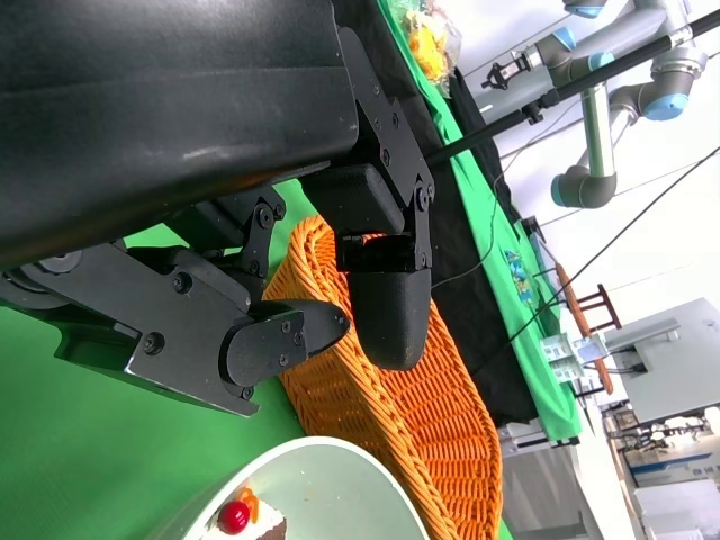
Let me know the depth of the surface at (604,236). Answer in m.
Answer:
About 1.88 m
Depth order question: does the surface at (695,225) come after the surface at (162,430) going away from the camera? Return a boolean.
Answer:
True
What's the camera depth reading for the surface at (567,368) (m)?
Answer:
About 1.01 m
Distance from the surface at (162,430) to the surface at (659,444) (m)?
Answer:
About 5.89 m
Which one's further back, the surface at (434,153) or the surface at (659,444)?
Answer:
The surface at (659,444)
